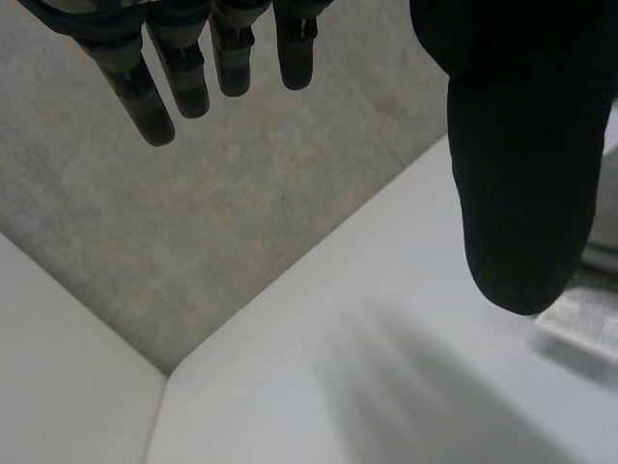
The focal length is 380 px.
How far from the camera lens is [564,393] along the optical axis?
210 mm

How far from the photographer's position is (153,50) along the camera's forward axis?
0.556 m

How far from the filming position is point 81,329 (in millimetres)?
559

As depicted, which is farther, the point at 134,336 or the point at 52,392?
the point at 134,336

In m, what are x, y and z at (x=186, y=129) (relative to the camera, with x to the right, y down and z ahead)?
(-0.192, -0.166, 0.590)

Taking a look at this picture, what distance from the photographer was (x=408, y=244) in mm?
460

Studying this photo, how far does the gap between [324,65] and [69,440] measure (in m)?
0.613

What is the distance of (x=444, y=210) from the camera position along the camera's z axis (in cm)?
46.7

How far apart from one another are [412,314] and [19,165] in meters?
0.591

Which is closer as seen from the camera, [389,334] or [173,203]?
[389,334]

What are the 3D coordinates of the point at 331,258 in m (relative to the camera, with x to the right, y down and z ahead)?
(0.033, 0.036, 0.580)

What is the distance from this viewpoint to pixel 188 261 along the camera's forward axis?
25.01 inches

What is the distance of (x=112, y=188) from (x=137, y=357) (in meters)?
0.279

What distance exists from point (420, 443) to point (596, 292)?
0.477ft

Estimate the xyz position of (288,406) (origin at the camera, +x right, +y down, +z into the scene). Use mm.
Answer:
(-21, 165, 363)

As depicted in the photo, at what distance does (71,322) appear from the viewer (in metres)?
0.552

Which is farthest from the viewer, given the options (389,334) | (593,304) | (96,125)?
(96,125)

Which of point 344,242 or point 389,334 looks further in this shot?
point 344,242

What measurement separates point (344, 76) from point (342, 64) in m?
0.020

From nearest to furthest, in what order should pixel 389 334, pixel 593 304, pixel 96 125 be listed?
pixel 593 304 → pixel 389 334 → pixel 96 125

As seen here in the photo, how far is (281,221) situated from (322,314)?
0.761 ft

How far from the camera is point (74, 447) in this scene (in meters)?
0.417

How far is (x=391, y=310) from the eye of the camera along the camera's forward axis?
37.7 cm
